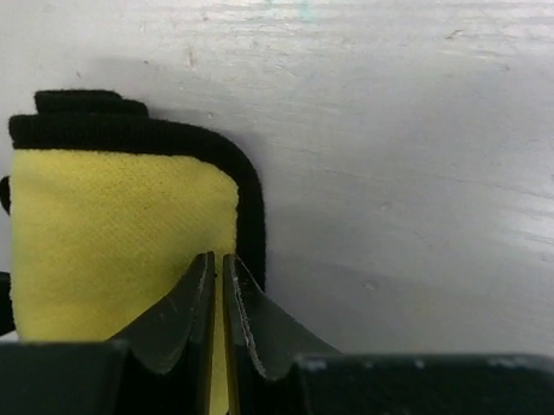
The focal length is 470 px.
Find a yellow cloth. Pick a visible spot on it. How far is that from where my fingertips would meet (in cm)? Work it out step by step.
Where the fingertips would meet: at (217, 265), depth ≈ 14.9 cm
Yellow cloth: at (109, 226), depth ≈ 13.5 cm
Ahead = object depth - fingertip depth = 13.5 - 14.9 = -1.4 cm
Right of the fingertips ≈ -3.1 cm
Down from the fingertips ≈ -1.3 cm
Distance = √(ahead² + right² + down²) = √((-1.4)² + (-3.1)² + (-1.3)²) = 3.6 cm
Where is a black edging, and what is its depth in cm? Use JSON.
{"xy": [131, 134], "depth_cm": 13.3}
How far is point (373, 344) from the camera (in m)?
0.15
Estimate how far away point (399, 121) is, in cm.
12.8
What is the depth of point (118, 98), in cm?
14.9
